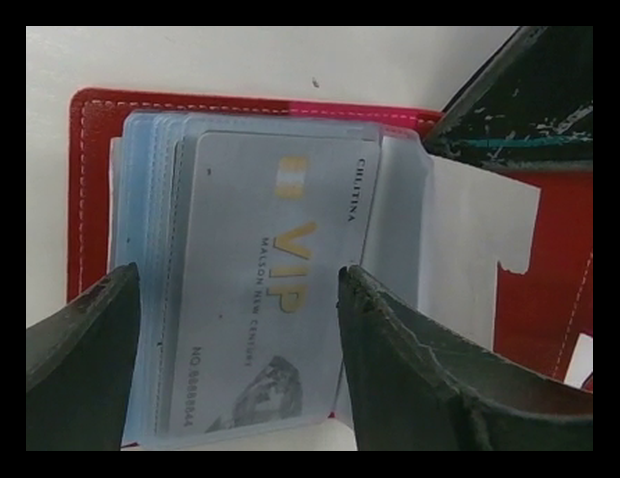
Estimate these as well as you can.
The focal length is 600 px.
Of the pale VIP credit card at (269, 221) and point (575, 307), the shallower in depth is the pale VIP credit card at (269, 221).
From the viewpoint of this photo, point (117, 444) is 122 mm away.
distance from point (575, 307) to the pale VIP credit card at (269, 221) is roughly 93 mm
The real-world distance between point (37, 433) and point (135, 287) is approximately 64 mm.
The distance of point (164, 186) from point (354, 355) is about 58 mm.
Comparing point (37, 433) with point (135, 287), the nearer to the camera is point (37, 433).
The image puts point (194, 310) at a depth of 152 mm.
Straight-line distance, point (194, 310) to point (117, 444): 40 mm.
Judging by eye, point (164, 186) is 140 mm from the camera.
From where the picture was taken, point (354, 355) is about 131 mm away.
